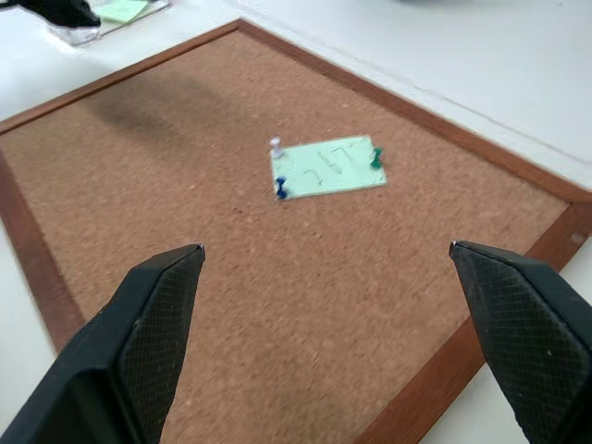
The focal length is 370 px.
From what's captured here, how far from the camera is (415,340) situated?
176mm

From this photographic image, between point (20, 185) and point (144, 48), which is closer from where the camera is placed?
point (20, 185)

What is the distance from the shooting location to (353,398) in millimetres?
162

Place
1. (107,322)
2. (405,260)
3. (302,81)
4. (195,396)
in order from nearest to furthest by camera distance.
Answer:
(107,322) < (195,396) < (405,260) < (302,81)

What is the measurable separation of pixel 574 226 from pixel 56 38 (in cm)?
55.8

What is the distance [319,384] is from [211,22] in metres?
0.43

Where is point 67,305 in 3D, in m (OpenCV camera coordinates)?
(-0.125, 0.047, 0.202)

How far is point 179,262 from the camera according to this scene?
3.36 inches

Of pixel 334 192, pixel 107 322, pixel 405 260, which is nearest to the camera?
pixel 107 322

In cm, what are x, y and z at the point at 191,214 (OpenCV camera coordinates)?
(-6.5, -0.5, 23.6)

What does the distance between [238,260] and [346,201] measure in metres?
0.08

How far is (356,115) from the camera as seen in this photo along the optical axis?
0.949 feet

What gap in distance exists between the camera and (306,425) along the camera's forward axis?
0.16 m

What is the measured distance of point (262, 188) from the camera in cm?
24.6

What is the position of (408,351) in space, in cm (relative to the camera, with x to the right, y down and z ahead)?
(5.6, 6.2, 17.3)

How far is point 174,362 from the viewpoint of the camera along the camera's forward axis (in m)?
0.08

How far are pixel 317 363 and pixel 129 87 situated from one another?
0.998 feet

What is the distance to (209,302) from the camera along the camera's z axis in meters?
0.20

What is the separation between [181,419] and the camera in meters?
0.16

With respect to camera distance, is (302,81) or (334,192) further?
(302,81)

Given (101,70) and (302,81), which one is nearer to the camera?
(302,81)
